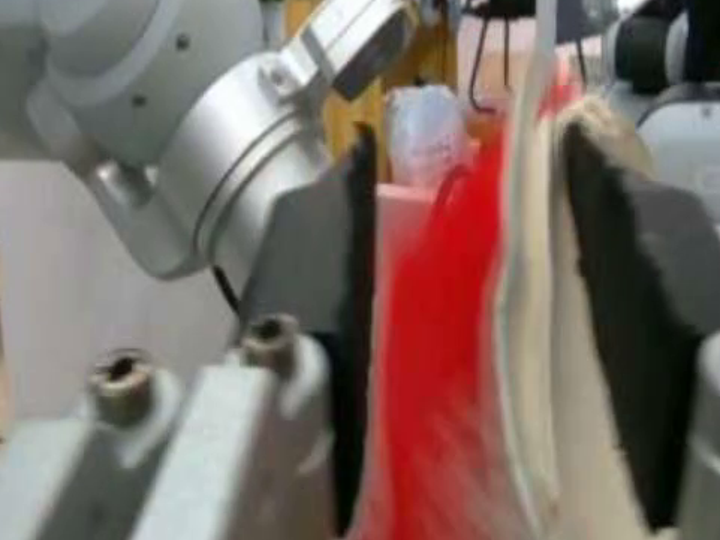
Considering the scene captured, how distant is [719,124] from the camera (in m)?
0.927

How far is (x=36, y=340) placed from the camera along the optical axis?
836 mm

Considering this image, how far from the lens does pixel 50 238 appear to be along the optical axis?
779 millimetres

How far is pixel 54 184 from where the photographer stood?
0.765 m
